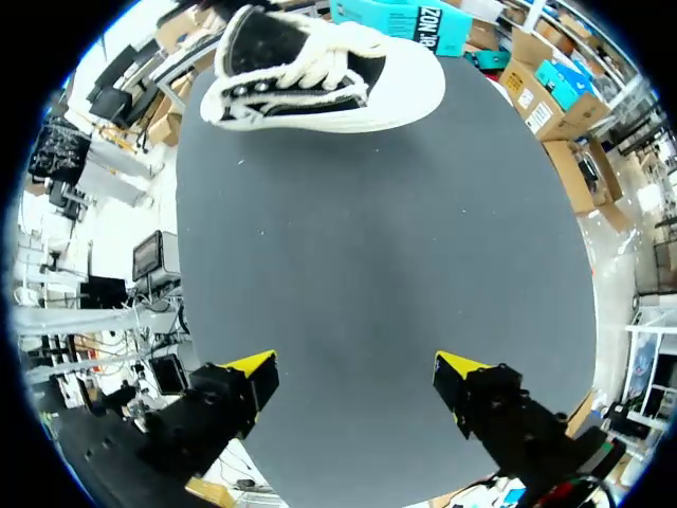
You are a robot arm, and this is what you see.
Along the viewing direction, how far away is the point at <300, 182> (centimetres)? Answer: It's 27.1 centimetres away.
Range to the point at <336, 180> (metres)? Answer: Approximately 0.269 metres.
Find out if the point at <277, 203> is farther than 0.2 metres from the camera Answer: yes
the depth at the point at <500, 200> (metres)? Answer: Roughly 0.258 metres from the viewpoint.
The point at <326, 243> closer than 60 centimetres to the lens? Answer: yes
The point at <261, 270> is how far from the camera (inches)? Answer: Estimated at 10.3 inches.
